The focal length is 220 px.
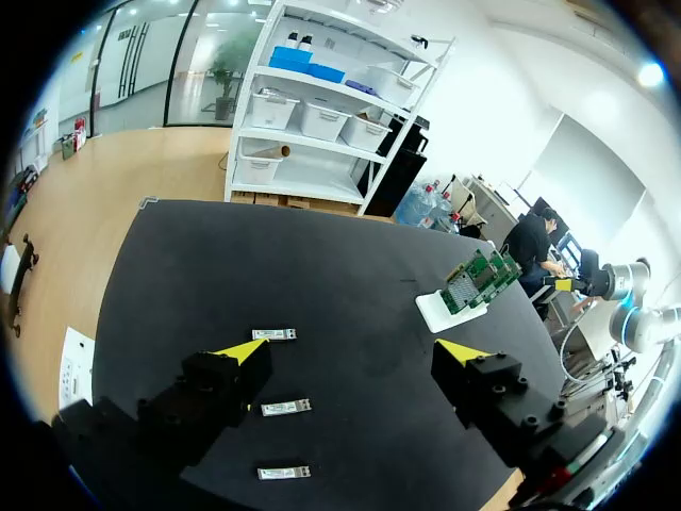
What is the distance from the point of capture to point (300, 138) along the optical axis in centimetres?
123.2

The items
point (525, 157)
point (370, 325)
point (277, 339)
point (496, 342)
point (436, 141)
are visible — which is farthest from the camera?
point (525, 157)

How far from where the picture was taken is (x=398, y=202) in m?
2.048

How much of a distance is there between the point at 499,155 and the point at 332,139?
8.233 ft

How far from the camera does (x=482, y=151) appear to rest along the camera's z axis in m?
2.271

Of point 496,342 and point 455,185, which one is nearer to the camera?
point 496,342

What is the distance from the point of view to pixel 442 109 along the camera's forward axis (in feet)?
5.757

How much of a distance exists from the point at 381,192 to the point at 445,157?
108.0 cm

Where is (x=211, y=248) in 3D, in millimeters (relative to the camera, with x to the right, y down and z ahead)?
(-216, -18, 298)

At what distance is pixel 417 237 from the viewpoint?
0.583 m

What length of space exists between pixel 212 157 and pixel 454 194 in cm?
257.4

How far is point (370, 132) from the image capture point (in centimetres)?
138.6

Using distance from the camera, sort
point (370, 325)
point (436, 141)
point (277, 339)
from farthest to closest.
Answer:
point (436, 141) → point (370, 325) → point (277, 339)

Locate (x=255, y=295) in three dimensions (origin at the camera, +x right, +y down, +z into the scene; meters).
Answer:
(-0.131, 0.048, 0.286)

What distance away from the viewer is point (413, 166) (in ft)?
5.765

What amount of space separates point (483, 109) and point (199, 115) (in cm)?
353.1

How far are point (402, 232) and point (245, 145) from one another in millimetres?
1350

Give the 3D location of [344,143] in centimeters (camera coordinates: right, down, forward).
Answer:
(-4.8, -82.5, 142.7)

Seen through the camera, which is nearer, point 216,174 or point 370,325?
point 370,325

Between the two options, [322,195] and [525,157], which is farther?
[525,157]

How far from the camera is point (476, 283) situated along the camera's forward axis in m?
0.337

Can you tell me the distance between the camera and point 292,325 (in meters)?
0.281

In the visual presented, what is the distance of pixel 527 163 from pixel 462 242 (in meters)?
3.144
